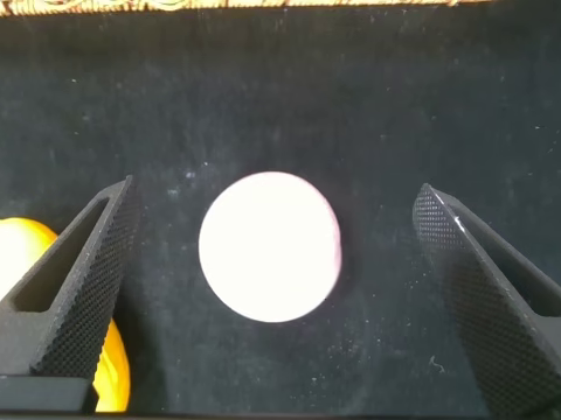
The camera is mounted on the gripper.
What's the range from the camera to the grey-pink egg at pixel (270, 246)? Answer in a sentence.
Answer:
That's 159 millimeters.
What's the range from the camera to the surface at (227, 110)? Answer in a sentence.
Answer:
That's 192 millimeters.
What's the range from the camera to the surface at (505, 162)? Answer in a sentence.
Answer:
That's 206 millimeters.
